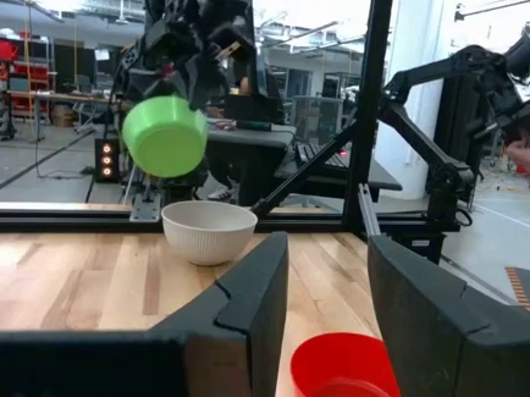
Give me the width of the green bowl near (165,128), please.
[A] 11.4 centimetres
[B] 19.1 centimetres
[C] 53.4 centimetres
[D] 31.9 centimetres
[A]
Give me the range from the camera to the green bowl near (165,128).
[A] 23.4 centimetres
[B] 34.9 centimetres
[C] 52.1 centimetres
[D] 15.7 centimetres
[C]
